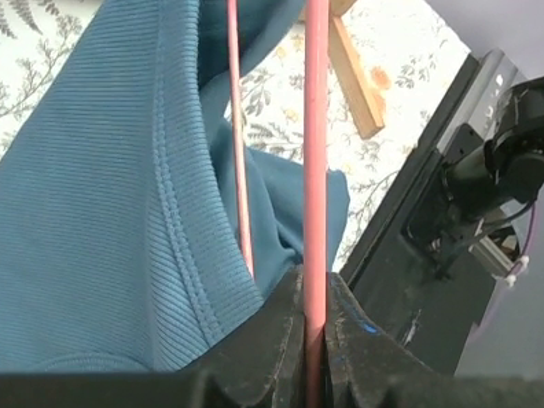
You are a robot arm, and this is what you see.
Input: what depth is point <350, 32> at
Answer in cm.
Output: Approximately 57 cm.
Input: How far into the scene is point <532, 47>, counting from the camera in cm?
Output: 70 cm from the camera.
Input: Camera distance of point <497, 272> in cm?
Output: I'd say 53 cm.
Input: Camera distance of point <526, 184> in cm?
Output: Approximately 45 cm.
Input: Estimate the camera's range to point <14, 308>. Answer in cm.
Output: 22 cm, roughly.
